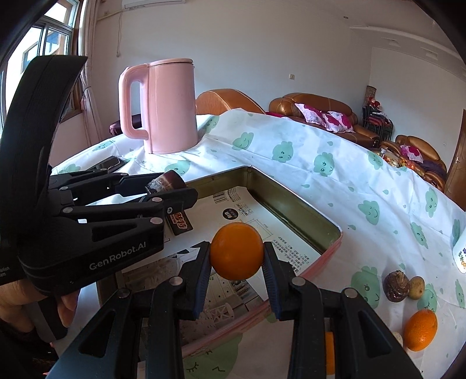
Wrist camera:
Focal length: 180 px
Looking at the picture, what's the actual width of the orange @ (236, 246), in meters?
It measures about 0.032 m.

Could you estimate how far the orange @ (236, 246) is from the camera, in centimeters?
Estimated at 10.2 cm.

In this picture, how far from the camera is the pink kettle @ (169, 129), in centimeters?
That's 34.9 cm.

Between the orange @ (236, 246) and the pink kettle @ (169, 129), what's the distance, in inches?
Best guess: 13.4 in.

